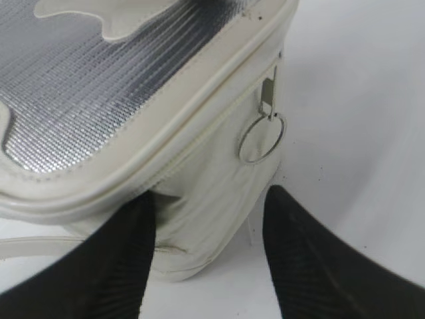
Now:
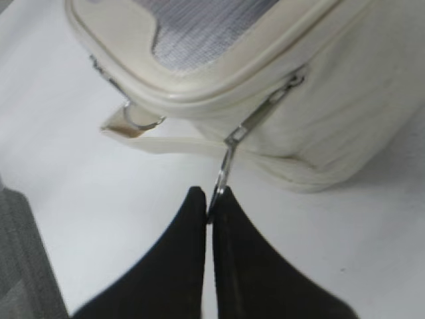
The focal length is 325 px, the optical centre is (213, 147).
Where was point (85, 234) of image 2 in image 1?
out of view
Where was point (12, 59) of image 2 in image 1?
out of view
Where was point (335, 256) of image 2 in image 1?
out of view
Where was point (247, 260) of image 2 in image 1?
on the gripper
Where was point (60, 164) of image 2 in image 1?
out of view
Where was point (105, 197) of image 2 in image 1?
out of view
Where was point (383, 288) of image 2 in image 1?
out of view
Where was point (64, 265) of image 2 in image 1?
out of view
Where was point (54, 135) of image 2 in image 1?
out of view
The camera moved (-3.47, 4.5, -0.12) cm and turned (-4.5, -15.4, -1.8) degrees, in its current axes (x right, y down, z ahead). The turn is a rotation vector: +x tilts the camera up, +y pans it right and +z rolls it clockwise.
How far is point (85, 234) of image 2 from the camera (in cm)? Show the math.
In image 1: out of view, so can't triangulate
Estimated depth ≈ 25.6 cm
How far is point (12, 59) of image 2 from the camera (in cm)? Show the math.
In image 1: out of view, so can't triangulate
Estimated depth ≈ 38.6 cm
